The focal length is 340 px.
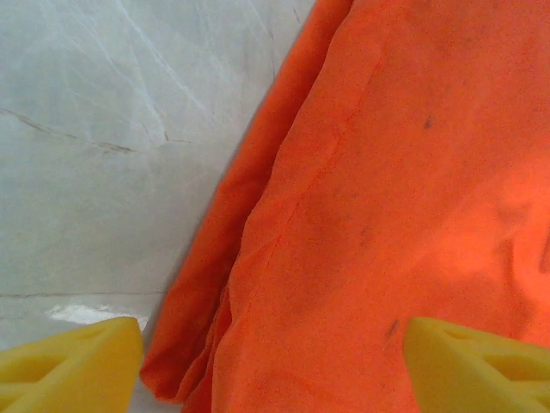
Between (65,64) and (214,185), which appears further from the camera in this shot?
(214,185)

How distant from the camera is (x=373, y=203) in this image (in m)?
0.15

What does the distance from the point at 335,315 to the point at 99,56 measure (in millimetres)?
143

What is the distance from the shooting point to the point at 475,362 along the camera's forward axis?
0.07 m

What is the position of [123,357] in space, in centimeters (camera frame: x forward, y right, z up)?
(8.2, -3.6, -3.7)

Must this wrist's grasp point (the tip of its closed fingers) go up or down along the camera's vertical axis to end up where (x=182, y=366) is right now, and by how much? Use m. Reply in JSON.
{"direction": "down", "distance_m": 0.027}

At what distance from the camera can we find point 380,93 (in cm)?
13.9

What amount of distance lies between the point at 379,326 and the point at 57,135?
0.17 m

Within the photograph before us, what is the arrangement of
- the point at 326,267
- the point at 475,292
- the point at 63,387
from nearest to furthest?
the point at 63,387 < the point at 326,267 < the point at 475,292

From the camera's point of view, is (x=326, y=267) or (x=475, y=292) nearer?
(x=326, y=267)

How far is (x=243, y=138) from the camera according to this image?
0.12 metres

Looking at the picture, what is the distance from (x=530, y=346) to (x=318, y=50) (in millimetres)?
109

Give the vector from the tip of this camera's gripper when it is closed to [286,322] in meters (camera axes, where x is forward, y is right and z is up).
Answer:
(0.060, 0.007, -0.017)

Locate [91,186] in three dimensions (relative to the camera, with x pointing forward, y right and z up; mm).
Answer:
(101, -54, 6)

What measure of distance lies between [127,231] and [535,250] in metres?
0.26

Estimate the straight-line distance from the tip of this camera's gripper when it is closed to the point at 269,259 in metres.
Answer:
0.05

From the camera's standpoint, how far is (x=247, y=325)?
0.455 ft

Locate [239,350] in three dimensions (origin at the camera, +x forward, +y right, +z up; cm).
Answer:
(13.6, -1.2, -5.8)

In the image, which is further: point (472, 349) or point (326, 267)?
point (326, 267)

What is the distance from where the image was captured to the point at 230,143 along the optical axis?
119 mm

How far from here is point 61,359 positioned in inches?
2.72

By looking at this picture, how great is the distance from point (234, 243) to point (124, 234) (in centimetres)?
3.9

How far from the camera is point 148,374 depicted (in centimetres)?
12.4

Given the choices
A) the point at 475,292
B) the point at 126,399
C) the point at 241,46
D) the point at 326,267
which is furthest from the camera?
the point at 475,292

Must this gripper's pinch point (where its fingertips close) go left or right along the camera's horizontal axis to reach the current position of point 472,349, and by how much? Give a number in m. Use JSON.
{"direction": "right", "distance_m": 0.042}

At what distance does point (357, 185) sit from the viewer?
0.15 m

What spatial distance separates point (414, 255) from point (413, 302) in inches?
1.28
